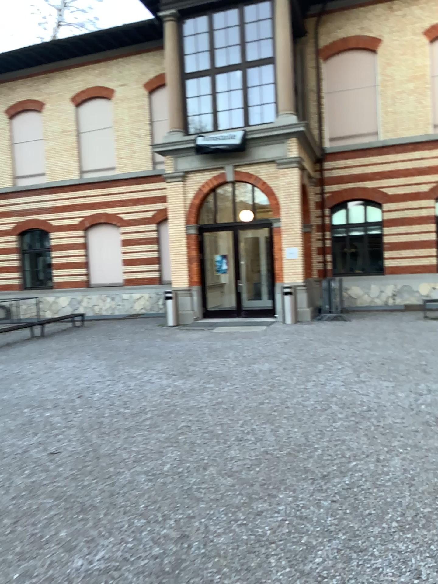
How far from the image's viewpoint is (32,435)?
4871 mm

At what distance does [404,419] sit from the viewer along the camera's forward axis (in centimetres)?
476

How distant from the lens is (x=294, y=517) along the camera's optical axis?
10.1ft

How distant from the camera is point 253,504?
3.30m

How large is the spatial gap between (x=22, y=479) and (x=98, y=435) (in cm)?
94

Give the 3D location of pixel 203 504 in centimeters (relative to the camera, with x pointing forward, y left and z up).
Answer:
(335, 10, -152)

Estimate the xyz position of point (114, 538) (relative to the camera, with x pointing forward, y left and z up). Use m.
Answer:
(2.99, 0.65, -1.57)

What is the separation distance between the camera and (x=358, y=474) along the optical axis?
364 cm

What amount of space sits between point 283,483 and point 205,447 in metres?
1.00

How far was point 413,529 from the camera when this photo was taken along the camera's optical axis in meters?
2.89

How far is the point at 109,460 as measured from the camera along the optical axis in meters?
4.18

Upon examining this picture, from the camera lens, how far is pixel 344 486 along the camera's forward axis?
3473 millimetres

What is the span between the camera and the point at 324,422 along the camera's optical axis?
482 cm

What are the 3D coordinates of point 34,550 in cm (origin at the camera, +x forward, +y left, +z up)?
(292, 111, -160)
